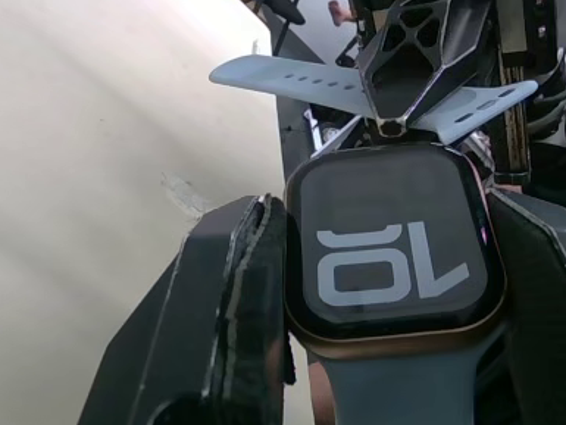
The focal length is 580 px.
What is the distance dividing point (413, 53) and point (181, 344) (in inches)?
3.78

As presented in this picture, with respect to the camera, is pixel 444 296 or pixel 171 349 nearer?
pixel 171 349

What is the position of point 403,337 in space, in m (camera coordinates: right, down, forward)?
(0.017, 0.018, 0.083)

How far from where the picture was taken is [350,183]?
0.10 m

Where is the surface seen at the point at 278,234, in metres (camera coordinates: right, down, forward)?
(-0.001, 0.004, 0.092)

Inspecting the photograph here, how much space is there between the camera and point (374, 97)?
0.12 m

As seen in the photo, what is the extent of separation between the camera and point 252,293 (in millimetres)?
73

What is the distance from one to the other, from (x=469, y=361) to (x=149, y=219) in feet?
0.64

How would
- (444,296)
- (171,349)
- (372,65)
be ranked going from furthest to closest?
(372,65), (444,296), (171,349)

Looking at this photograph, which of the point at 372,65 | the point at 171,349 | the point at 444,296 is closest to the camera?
the point at 171,349

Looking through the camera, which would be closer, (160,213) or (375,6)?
(375,6)

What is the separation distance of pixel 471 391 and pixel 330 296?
27 mm

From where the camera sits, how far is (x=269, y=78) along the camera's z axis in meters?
0.15

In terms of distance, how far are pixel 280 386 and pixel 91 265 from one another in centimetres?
14.9

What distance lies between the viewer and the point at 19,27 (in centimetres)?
28.2

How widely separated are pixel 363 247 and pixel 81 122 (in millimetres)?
211

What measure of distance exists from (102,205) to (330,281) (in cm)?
17.1

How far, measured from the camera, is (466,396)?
89 mm

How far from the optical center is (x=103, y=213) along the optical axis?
0.24 metres

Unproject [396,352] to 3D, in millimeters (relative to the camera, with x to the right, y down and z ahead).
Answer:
(16, 20, 84)

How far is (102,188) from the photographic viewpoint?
0.813 ft

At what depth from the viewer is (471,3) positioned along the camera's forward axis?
149 mm
